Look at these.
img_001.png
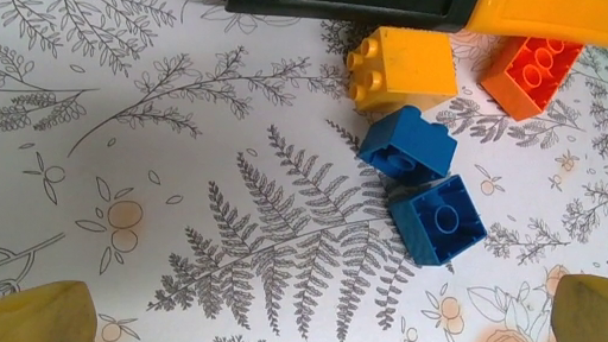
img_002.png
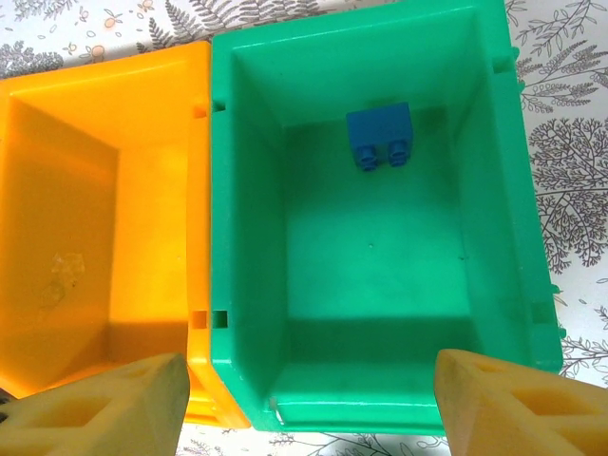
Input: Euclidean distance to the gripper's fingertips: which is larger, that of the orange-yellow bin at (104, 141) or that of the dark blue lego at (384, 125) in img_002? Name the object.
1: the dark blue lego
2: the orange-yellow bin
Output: 2
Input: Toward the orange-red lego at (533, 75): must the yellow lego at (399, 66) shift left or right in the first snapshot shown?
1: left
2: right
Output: 2
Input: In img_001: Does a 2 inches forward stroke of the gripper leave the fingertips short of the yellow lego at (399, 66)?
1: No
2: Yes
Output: 2
